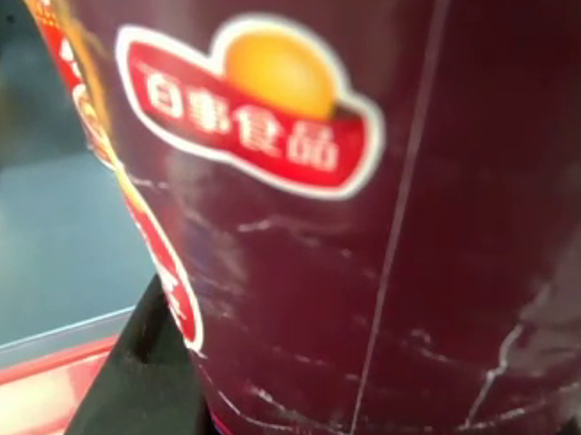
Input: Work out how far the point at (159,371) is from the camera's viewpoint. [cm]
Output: 8.1
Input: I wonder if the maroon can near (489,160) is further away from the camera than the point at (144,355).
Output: no
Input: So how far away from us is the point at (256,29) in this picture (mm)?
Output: 34
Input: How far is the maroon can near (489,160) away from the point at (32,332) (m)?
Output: 0.254
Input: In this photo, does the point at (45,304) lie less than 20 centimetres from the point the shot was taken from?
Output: no
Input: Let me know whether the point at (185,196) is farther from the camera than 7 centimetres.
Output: no
